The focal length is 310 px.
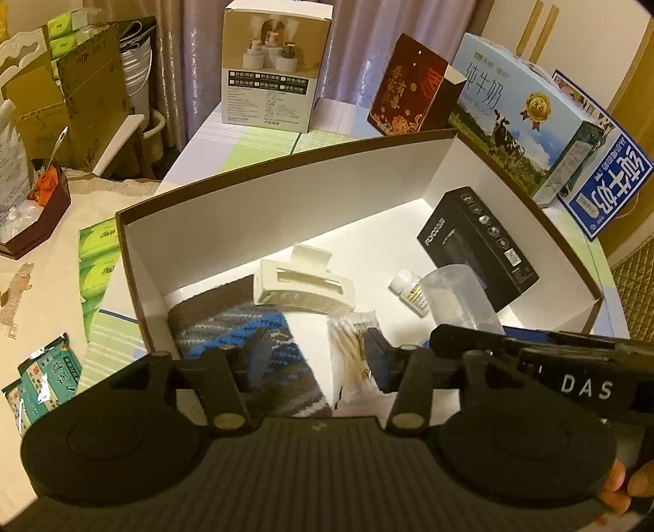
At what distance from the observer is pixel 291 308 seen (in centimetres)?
27.4

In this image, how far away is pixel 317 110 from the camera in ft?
1.551

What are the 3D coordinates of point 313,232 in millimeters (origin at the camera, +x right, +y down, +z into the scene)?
(-6, -28, 308)

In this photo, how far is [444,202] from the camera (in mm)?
288

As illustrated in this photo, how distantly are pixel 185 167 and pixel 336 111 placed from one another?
274 mm

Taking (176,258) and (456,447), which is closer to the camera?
(456,447)

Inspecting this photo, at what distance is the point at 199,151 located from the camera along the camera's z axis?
37.0cm

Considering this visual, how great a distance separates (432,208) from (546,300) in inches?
7.44

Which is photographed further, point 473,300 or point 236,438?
point 473,300

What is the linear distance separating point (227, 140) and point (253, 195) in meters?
0.222

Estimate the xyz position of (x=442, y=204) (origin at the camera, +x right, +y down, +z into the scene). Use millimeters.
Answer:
(126, -57, 292)

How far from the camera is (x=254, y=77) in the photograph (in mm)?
347

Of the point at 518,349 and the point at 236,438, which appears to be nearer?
the point at 236,438

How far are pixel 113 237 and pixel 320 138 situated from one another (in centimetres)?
41.4

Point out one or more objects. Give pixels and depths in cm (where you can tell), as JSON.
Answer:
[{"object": "open box", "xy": [286, 192], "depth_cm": 23.8}, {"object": "knitted cloth", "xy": [241, 335]}, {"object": "white hair clip", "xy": [302, 282], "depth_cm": 24.9}]

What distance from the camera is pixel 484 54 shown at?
369 mm

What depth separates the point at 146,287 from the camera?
0.186 meters

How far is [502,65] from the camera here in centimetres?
34.7
